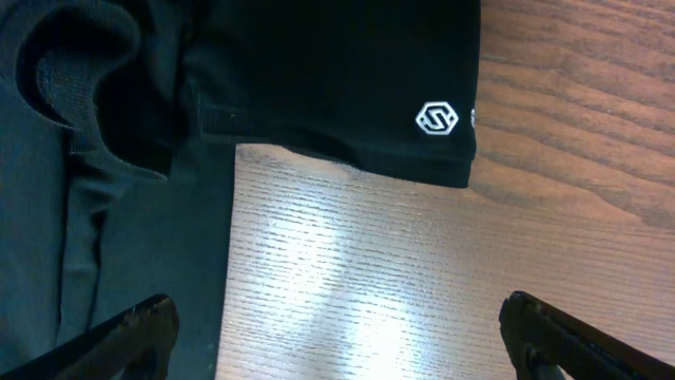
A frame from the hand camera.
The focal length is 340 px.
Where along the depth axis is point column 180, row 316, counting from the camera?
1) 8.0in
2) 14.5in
1
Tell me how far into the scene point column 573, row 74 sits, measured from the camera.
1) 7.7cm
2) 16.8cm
2
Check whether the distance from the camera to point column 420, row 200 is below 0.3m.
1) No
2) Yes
2
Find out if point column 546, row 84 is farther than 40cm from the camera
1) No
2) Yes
1
